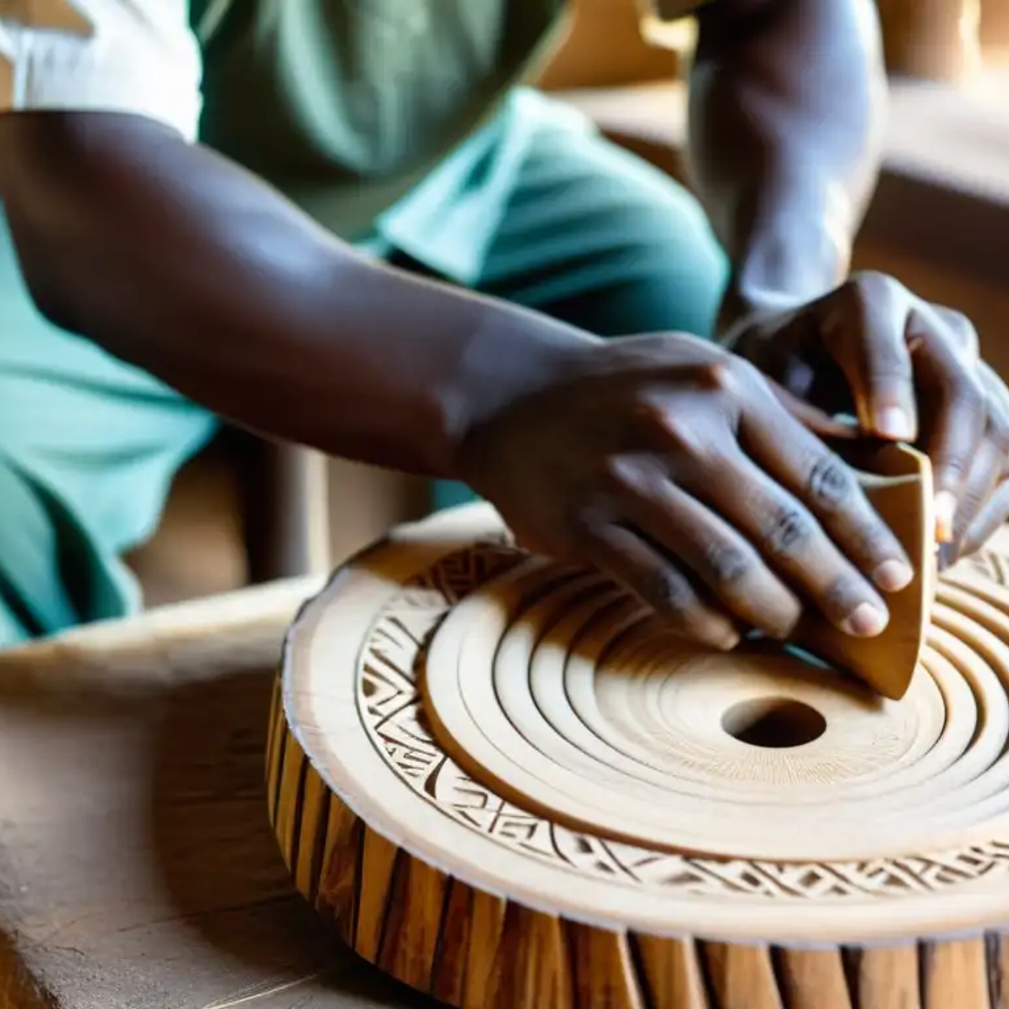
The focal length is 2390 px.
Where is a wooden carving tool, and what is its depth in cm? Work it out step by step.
Pixel: (904, 606)
Edge pixels: (873, 686), (908, 447)
Size in pixels = sqrt((908 - 873)^2 + (686 - 447)^2) = 242 px
Actual size ≈ 9.0 cm
Depth = focal length * actual size / size in pixels = 2390 * 9.0 / 242 = 88.9 cm
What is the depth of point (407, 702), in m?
0.886
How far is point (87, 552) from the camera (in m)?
1.214
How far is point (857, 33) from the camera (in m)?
1.209
